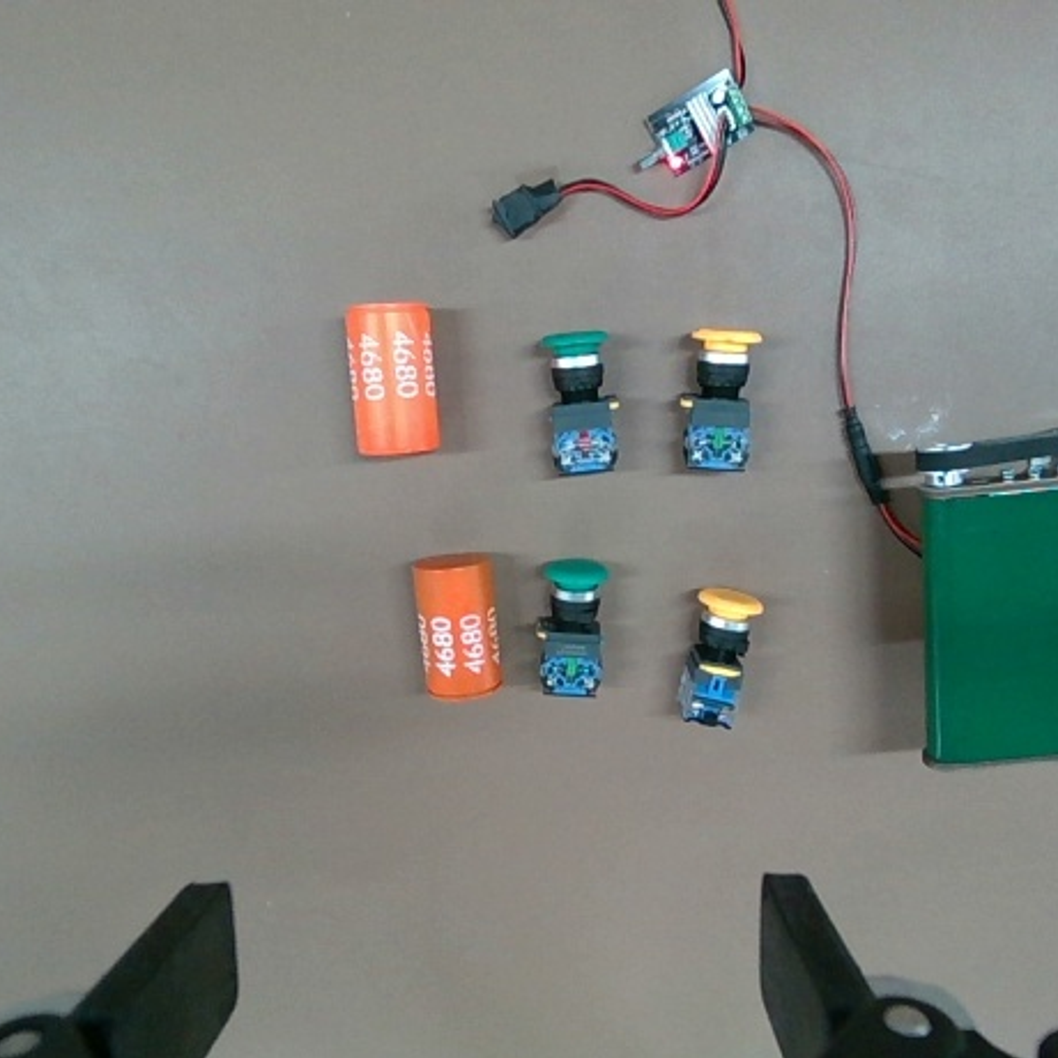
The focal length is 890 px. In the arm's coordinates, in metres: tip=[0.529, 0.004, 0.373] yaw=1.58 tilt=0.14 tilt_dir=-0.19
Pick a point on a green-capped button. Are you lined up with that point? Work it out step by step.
Green-capped button: pixel (576, 576)
Going straight down, the gripper lands at: (559, 524)
Offset right in the image ≈ 0.010 m
Offset up in the image ≈ -0.024 m
Image right, in the arm's axes = (cos(yaw), sin(yaw)) = (cos(1.58), sin(1.58)) = (-0.009, 1.000)
Image up, in the arm's axes = (-sin(yaw), cos(yaw)) = (-1.000, -0.009)
Move = offset right × image right + offset up × image up = 0.010 × (-0.009, 1.000) + (-0.024) × (-1.000, -0.009) = (0.024, 0.010) m
Target = tip + move = (0.529, 0.004) + (0.024, 0.010) = (0.553, 0.014) m
Distance to move = √(0.024² + 0.010²) = 0.026 m
Lined up (within 0.02 m)? 0.026 ≥ 0.02, so no
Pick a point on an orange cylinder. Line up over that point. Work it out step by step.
Orange cylinder: pixel (392, 346)
Going straight down, the gripper lands at: (559, 524)
Offset right in the image ≈ -0.086 m
Offset up in the image ≈ 0.107 m
Image right, in the arm's axes = (cos(yaw), sin(yaw)) = (cos(1.58), sin(1.58)) = (-0.009, 1.000)
Image up, in the arm's axes = (-sin(yaw), cos(yaw)) = (-1.000, -0.009)
Move = offset right × image right + offset up × image up = -0.086 × (-0.009, 1.000) + 0.107 × (-1.000, -0.009) = (-0.106, -0.087) m
Target = tip + move = (0.529, 0.004) + (-0.106, -0.087) = (0.423, -0.083) m
Distance to move = √((-0.106)² + (-0.087)²) = 0.137 m
Lined up already (within 0.02 m)? 0.137 ≥ 0.02, so no
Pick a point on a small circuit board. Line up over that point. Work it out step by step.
Small circuit board: pixel (686, 125)
Going straight down, the gripper lands at: (559, 524)
Offset right in the image ≈ 0.073 m
Offset up in the image ≈ 0.221 m
Image right, in the arm's axes = (cos(yaw), sin(yaw)) = (cos(1.58), sin(1.58)) = (-0.009, 1.000)
Image up, in the arm's axes = (-sin(yaw), cos(yaw)) = (-1.000, -0.009)
Move = offset right × image right + offset up × image up = 0.073 × (-0.009, 1.000) + 0.221 × (-1.000, -0.009) = (-0.222, 0.071) m
Target = tip + move = (0.529, 0.004) + (-0.222, 0.071) = (0.307, 0.075) m
Distance to move = √((-0.222)² + 0.071²) = 0.233 m
Lined up already (within 0.02 m)? 0.233 ≥ 0.02, so no
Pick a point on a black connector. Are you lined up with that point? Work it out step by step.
Black connector: pixel (518, 208)
Going straight down, the gripper lands at: (559, 524)
Offset right in the image ≈ -0.018 m
Offset up in the image ≈ 0.180 m
Image right, in the arm's axes = (cos(yaw), sin(yaw)) = (cos(1.58), sin(1.58)) = (-0.009, 1.000)
Image up, in the arm's axes = (-sin(yaw), cos(yaw)) = (-1.000, -0.009)
Move = offset right × image right + offset up × image up = -0.018 × (-0.009, 1.000) + 0.180 × (-1.000, -0.009) = (-0.180, -0.020) m
Target = tip + move = (0.529, 0.004) + (-0.180, -0.020) = (0.349, -0.016) m
Distance to move = √((-0.180)² + (-0.020)²) = 0.181 m
Lined up (within 0.02 m)? 0.181 ≥ 0.02, so no
